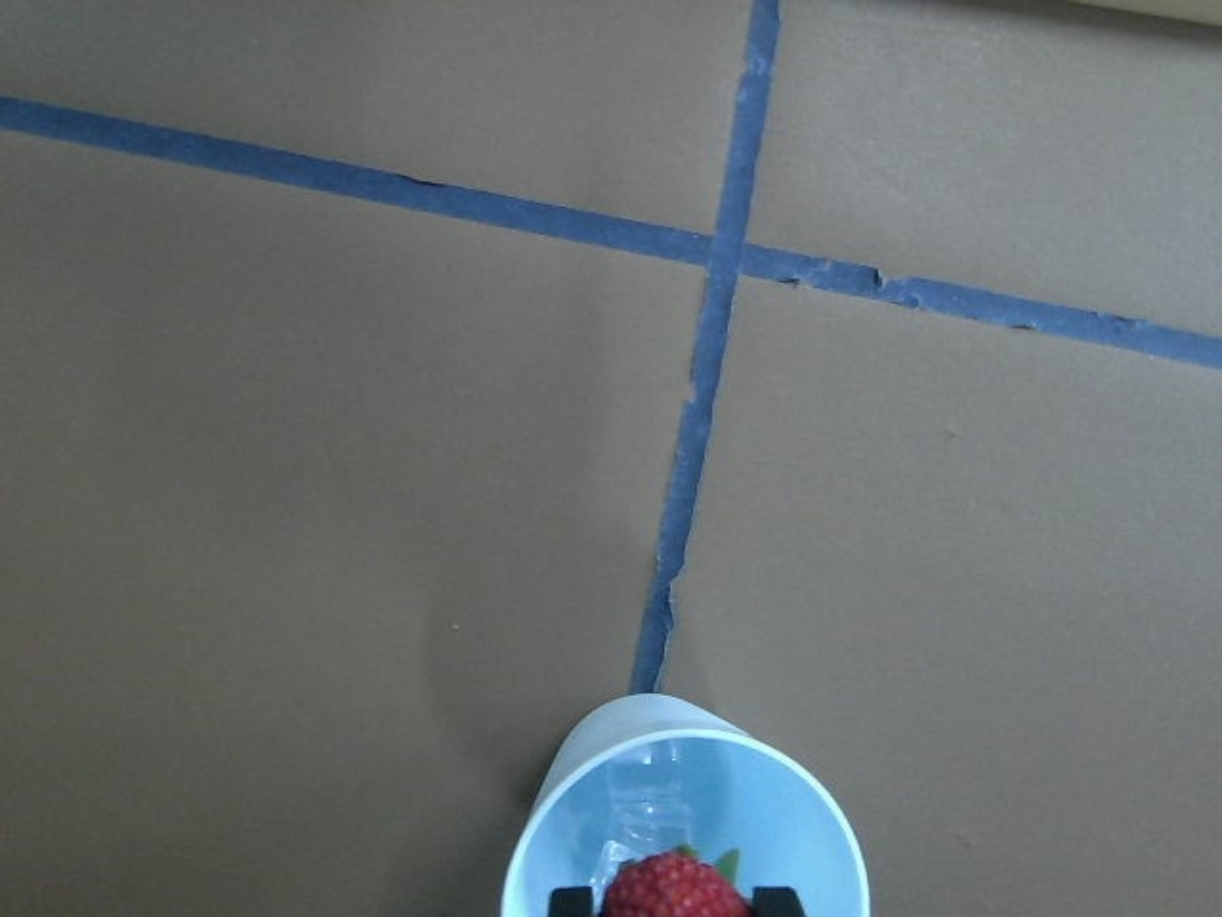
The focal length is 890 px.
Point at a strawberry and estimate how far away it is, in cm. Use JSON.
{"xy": [669, 883], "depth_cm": 16.3}
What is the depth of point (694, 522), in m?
0.271
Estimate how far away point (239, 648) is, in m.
0.262
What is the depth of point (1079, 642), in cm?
27.6
